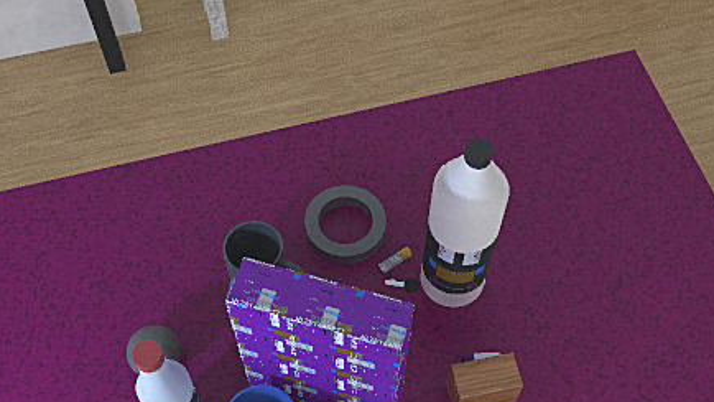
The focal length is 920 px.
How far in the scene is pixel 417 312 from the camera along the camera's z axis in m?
1.231

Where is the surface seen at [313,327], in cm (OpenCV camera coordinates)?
(-4.3, 12.6, 91.9)

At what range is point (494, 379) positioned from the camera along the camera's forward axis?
3.643 ft

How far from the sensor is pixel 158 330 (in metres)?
1.152

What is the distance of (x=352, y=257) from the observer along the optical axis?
1254mm

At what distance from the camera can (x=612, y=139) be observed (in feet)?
4.524

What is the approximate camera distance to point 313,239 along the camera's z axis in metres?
1.261

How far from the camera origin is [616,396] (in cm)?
117.0

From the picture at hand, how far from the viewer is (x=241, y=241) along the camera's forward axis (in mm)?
1233

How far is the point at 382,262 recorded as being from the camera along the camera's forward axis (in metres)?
1.255
